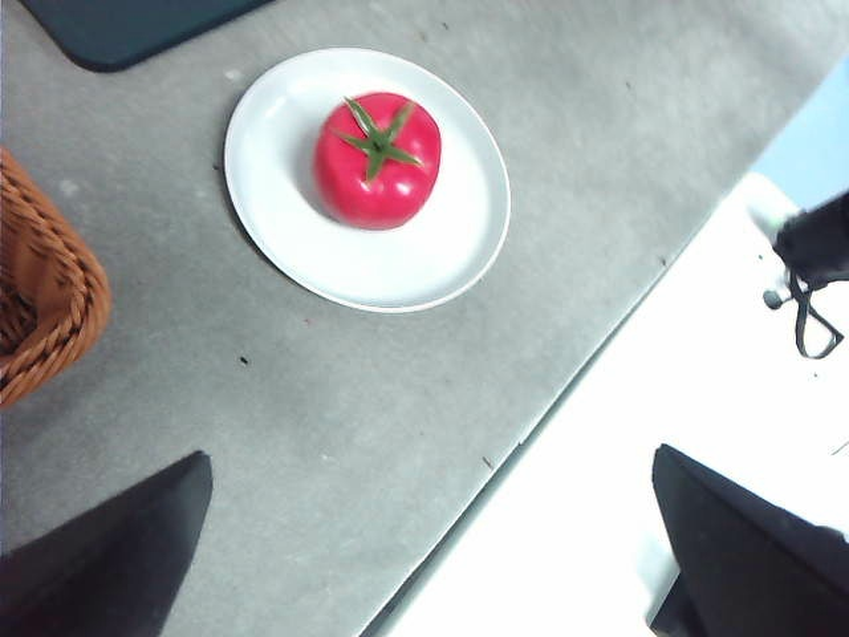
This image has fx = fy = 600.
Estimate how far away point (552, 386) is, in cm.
40.8
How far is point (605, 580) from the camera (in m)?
0.379
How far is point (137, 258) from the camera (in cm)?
34.0
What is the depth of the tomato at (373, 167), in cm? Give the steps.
Physical size: about 8.1 cm
Edges: (354, 226), (398, 96)
Size in the image = sqrt((398 - 354)^2 + (226 - 96)^2) = 137 px
Depth = focal length * physical size / size in the image = 600 * 8.1 / 137 = 35.5 cm
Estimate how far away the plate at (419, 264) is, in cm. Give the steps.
Physical size: about 18.8 cm
Edges: (262, 75), (472, 284)
Size in the image = sqrt((472 - 262)^2 + (284 - 75)^2) = 296 px
Depth = focal length * physical size / size in the image = 600 * 18.8 / 296 = 38.1 cm
